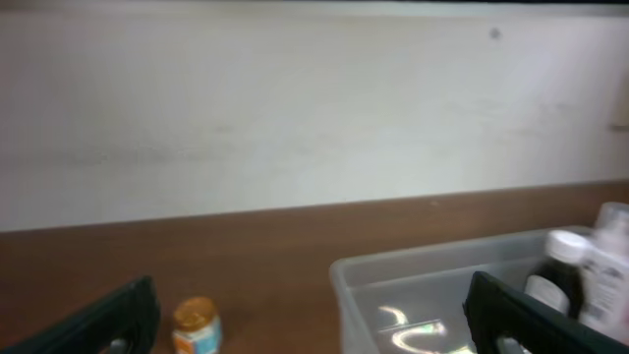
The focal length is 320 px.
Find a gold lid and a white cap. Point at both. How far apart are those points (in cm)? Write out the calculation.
Gold lid: at (195, 313), depth: about 32.5 cm
White cap: at (566, 245), depth: about 31.5 cm
Difference in the image plane: about 38.1 cm
Depth difference = 32.5 - 31.5 = 1.0 cm
Straight-line distance = sqrt(difference in the image plane^2 + depth difference^2) = sqrt(38.1^2 + 1.0^2) = 38.1 cm
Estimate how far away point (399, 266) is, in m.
0.33
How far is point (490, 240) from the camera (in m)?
0.35
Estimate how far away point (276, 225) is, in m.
0.60
